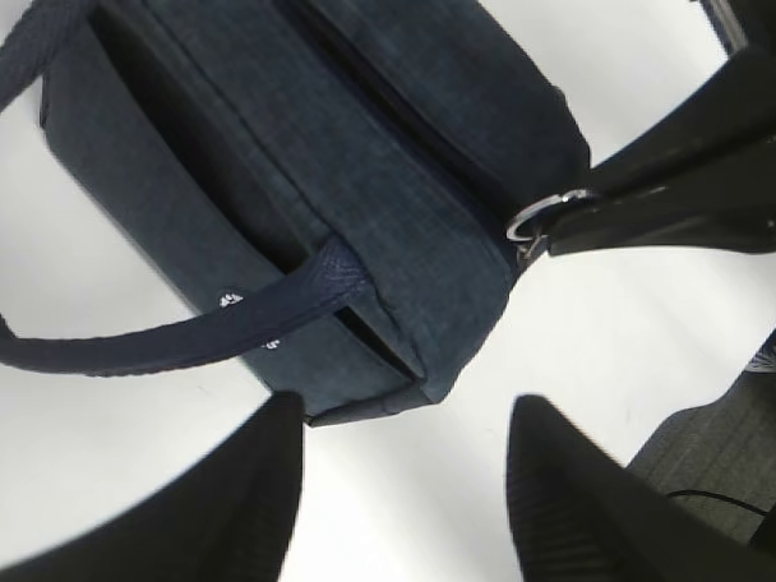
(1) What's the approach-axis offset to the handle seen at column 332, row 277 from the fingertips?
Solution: 72mm.
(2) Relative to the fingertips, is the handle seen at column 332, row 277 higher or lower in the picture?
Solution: Higher.
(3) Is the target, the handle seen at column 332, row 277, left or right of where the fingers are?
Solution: Left.
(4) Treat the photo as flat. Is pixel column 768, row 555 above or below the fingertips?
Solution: Below.
